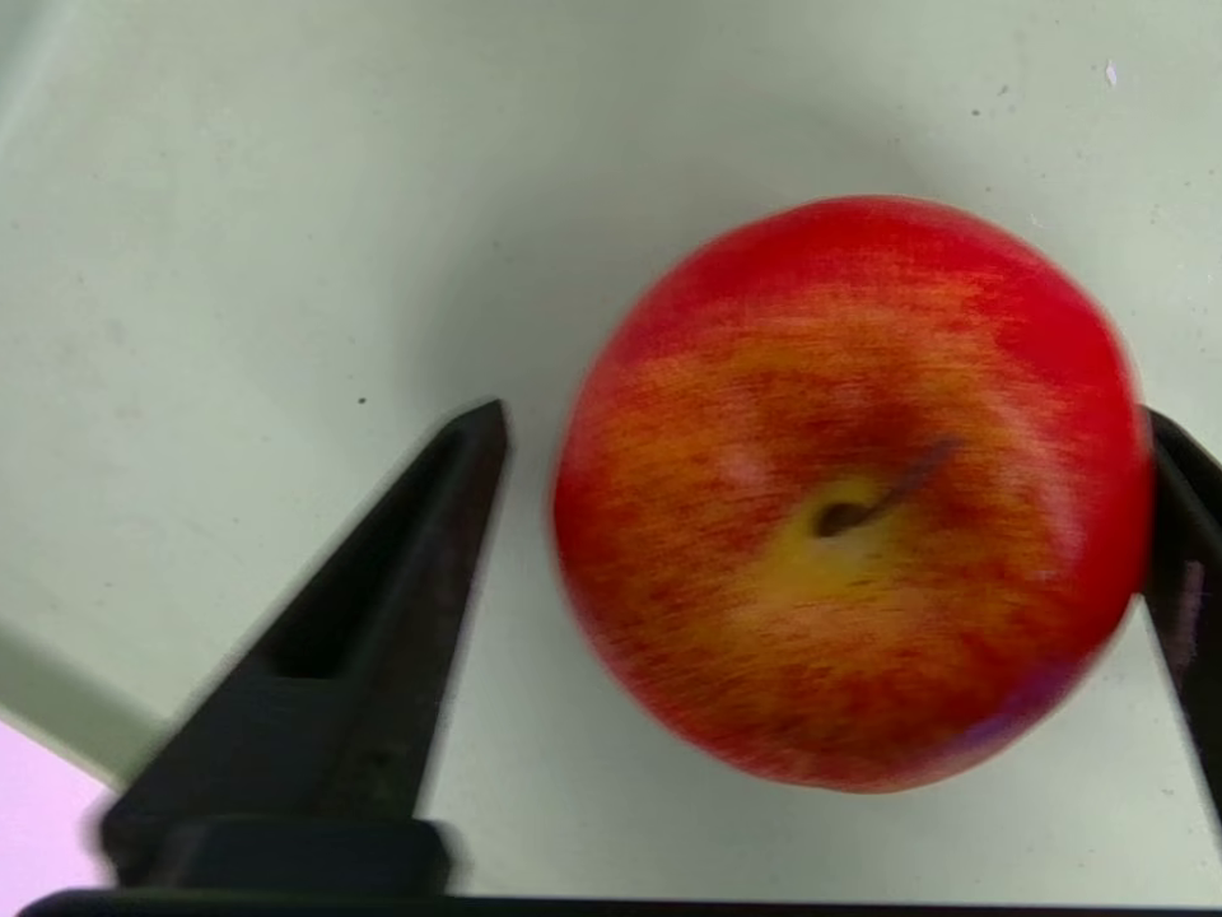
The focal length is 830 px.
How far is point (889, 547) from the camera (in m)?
0.095
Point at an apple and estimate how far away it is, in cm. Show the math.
Location: (857, 473)
Edge pixels: (682, 736), (1031, 248)
Apparent size = sqrt((1031 - 682)^2 + (736 - 248)^2) = 600 px
Physical size: about 7.1 cm
Depth = focal length * physical size / apparent size = 830 * 7.1 / 600 = 9.8 cm
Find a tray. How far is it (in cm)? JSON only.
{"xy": [297, 220], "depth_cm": 15.6}
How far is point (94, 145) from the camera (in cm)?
15.5
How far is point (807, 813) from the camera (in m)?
0.170
